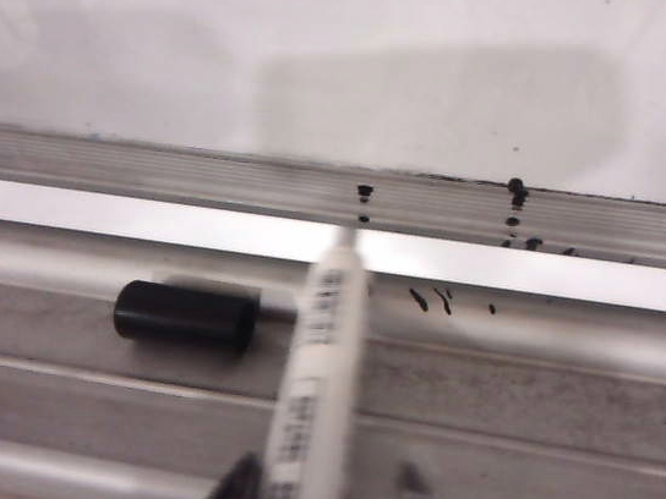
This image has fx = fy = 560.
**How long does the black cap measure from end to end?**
3.6 cm

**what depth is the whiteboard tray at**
14.4 cm

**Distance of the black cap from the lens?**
14.5 cm

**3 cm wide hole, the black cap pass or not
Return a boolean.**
True

